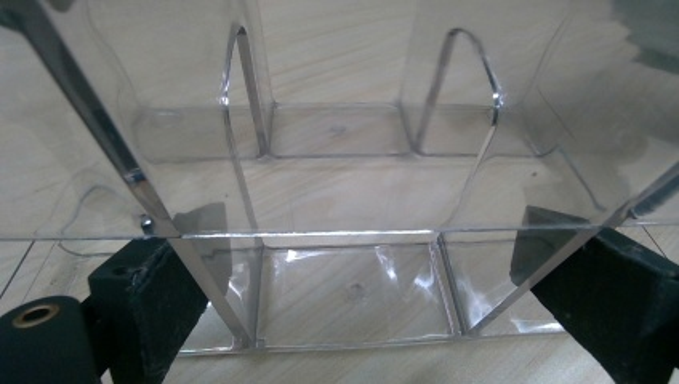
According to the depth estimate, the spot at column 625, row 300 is seven centimetres from the camera.
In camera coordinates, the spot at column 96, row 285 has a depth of six centimetres.
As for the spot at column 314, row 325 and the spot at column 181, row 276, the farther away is the spot at column 314, row 325.
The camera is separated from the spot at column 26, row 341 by five centimetres.
